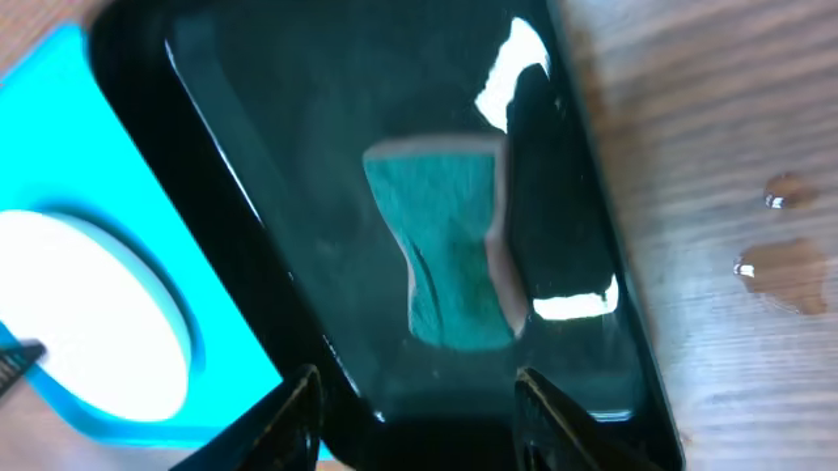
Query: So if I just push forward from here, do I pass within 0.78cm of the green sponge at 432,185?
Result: no
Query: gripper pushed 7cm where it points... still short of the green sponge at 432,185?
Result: yes
